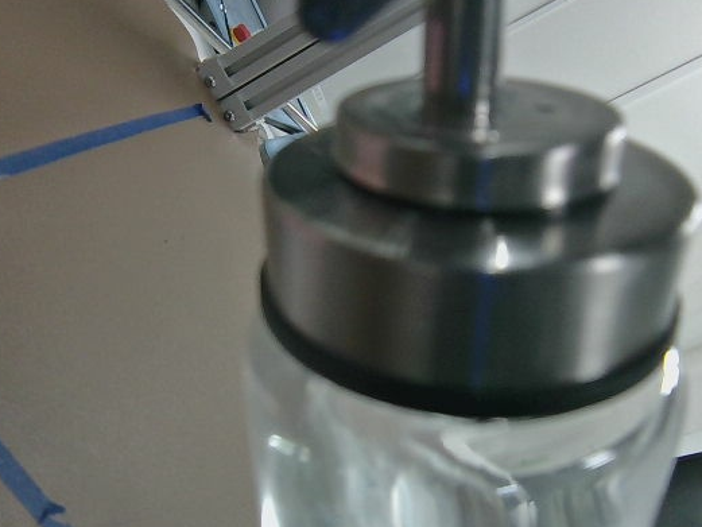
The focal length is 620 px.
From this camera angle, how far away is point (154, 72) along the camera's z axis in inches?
19.28

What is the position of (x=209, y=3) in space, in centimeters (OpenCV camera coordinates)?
(-19.8, -36.5, 88.4)

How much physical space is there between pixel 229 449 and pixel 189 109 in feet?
0.927

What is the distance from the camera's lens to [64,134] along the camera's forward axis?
1.179 ft

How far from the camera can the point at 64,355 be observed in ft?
0.945

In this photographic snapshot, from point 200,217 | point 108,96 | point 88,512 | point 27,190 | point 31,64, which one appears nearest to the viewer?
point 88,512

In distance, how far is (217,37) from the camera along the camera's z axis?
84.0 centimetres

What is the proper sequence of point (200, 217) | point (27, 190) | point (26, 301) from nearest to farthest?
point (26, 301) < point (27, 190) < point (200, 217)

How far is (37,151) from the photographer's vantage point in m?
0.334

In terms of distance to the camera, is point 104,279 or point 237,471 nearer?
point 104,279

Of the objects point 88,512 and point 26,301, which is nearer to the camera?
point 88,512

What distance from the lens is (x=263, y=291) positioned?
1.229 feet

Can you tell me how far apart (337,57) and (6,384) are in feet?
1.229

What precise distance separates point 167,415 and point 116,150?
0.174 m

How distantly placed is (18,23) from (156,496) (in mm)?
278

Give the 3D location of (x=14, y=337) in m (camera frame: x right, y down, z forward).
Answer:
(-0.143, 0.032, 0.269)

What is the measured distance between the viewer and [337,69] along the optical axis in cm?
53.1

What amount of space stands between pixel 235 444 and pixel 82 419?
0.111m

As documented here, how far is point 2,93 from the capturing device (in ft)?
1.083

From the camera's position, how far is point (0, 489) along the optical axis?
0.233 meters

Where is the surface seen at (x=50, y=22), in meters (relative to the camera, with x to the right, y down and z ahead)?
(-0.188, -0.151, 0.397)

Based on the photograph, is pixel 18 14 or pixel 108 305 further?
pixel 18 14

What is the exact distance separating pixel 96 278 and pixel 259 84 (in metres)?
0.274
